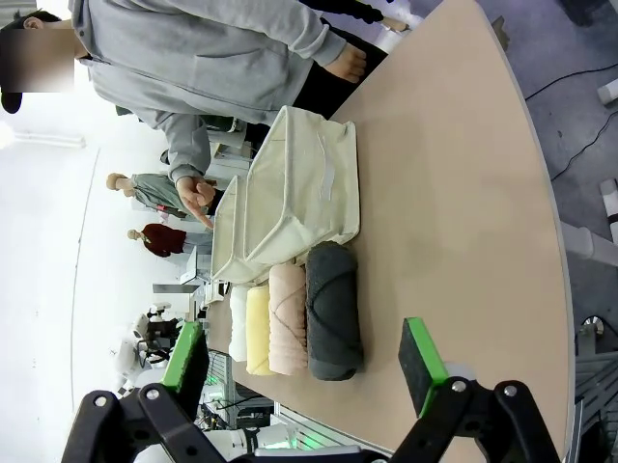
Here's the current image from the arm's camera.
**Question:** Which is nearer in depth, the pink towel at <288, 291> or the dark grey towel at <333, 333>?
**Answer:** dark grey towel

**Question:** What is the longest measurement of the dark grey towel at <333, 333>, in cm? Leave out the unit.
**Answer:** 20.7

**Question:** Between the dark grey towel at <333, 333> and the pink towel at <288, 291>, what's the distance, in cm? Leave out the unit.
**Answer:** 19.9

